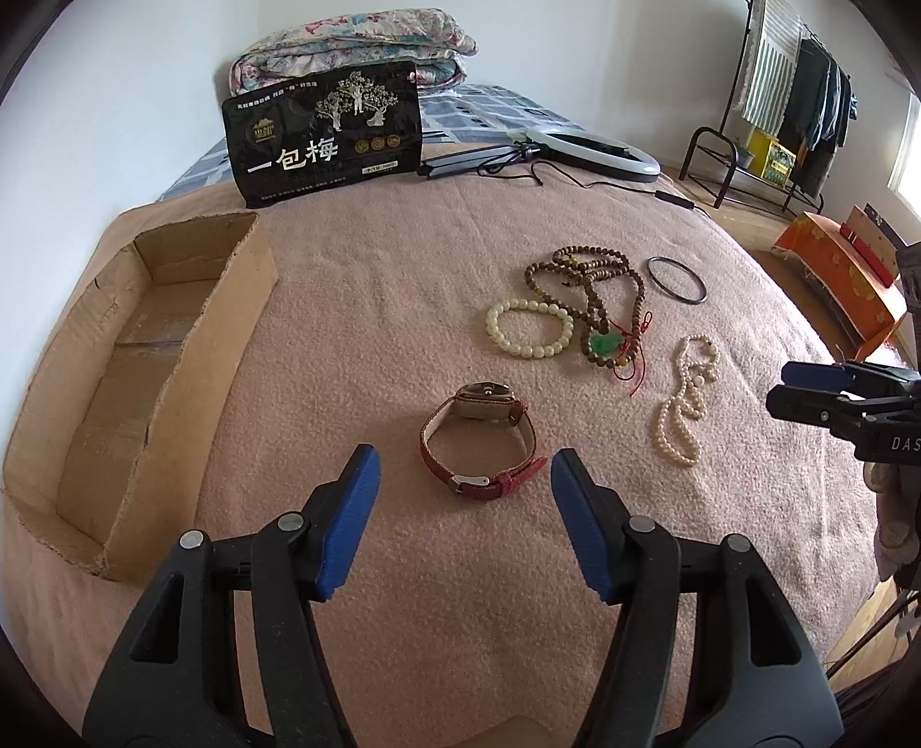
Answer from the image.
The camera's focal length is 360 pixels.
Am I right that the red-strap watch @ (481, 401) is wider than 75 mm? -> no
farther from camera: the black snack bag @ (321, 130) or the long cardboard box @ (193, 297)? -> The black snack bag, it's more distant.
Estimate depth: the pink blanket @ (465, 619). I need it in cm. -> 13.0 cm.
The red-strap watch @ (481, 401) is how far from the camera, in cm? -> Roughly 18.3 cm.
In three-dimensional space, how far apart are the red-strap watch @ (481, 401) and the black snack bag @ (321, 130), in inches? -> Around 14.6 in, point to point.
